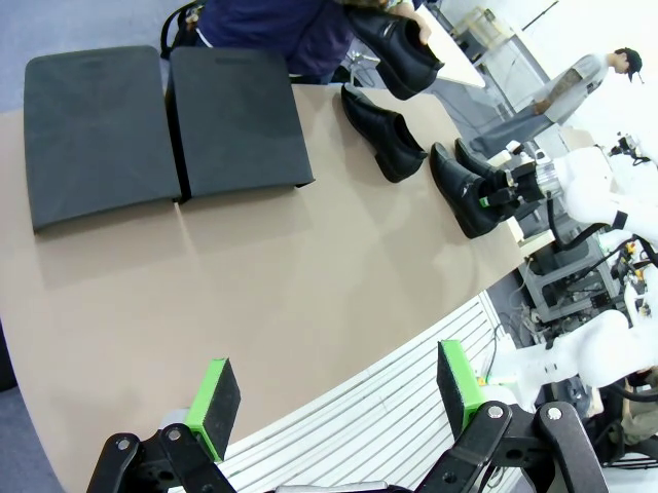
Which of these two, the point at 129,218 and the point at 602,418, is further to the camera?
the point at 602,418

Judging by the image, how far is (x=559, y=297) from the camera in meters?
2.622

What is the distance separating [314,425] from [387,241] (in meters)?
0.389

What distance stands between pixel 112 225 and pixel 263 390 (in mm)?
323

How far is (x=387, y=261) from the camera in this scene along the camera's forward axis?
0.721 metres

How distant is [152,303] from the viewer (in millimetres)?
468

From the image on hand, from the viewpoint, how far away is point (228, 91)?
537 millimetres

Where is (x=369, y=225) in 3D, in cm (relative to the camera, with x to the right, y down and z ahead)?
(7.6, -5.4, 73.1)

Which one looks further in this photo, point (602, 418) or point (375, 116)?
point (602, 418)

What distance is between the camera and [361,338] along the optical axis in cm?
62.5

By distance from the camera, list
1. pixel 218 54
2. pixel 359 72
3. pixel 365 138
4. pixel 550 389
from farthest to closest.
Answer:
1. pixel 359 72
2. pixel 550 389
3. pixel 365 138
4. pixel 218 54

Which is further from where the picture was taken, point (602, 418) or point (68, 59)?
point (602, 418)

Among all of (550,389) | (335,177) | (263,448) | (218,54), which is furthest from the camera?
(550,389)

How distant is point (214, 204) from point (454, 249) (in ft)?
1.840

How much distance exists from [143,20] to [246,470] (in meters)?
2.401

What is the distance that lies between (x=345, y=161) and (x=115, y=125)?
1.525 feet

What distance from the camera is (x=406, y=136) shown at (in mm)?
767

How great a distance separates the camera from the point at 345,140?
2.584 feet

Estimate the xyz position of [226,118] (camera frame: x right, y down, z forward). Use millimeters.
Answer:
(-160, -206, 532)

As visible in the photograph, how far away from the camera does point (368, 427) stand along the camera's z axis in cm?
71.8

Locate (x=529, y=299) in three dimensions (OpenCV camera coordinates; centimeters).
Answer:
(159.3, 37.4, 268.2)

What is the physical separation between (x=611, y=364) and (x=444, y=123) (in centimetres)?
81.5

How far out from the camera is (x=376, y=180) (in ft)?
2.598
